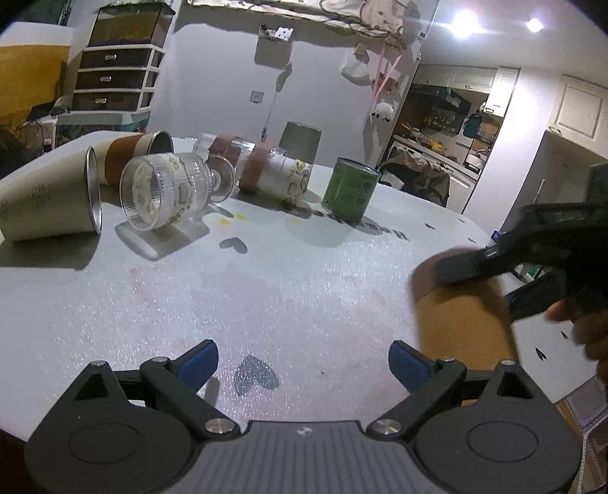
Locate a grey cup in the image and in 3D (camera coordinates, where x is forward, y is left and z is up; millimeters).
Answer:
(300, 144), at (433, 4, 218)

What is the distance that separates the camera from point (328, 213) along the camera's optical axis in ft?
1.429

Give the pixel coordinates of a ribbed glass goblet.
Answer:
(167,194)

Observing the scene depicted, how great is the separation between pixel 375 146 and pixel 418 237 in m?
0.994

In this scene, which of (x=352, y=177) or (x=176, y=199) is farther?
(x=352, y=177)

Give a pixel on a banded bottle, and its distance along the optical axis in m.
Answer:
(262, 171), 0.371 m

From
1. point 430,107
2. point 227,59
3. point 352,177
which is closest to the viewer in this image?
point 352,177

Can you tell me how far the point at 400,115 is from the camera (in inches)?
119.32

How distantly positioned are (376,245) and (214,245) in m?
0.225

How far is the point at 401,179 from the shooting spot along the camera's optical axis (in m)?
1.369

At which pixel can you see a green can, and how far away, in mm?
(350, 194), 415 mm

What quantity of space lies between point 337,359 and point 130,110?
1152 mm

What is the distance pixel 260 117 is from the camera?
1.130 m

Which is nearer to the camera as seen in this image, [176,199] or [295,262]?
[176,199]

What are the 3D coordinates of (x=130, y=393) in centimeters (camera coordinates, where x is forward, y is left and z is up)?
(8.3, 6.2, -4.2)

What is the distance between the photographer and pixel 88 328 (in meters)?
0.147

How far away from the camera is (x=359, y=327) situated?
0.238 metres

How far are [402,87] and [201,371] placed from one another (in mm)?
1475

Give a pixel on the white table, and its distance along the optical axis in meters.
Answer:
(304, 296), 0.250 meters

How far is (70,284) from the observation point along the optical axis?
0.167 m

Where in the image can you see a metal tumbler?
(49, 201)

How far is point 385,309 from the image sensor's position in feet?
0.892

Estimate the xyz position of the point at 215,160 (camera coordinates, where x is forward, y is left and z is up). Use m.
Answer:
(0.320, 0.109, 0.145)
